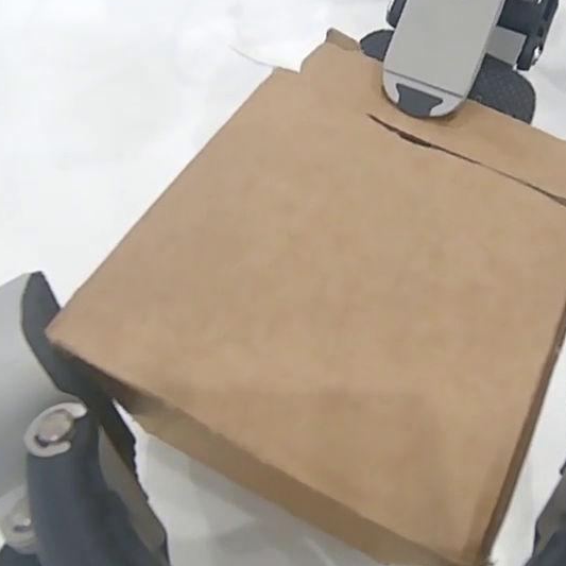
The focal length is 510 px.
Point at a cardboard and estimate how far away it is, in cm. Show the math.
Location: (338, 311)
Endpoints: (152, 205), (547, 380)
Size in pixels = sqrt((547 - 152)**2 + (380 - 205)**2) = 432 px
Physical size ~ 8.5 cm
Depth = focal length * physical size / size in pixels = 510 * 8.5 / 432 = 10.0 cm
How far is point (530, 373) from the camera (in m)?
0.10
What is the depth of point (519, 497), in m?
0.16
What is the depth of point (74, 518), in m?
0.07
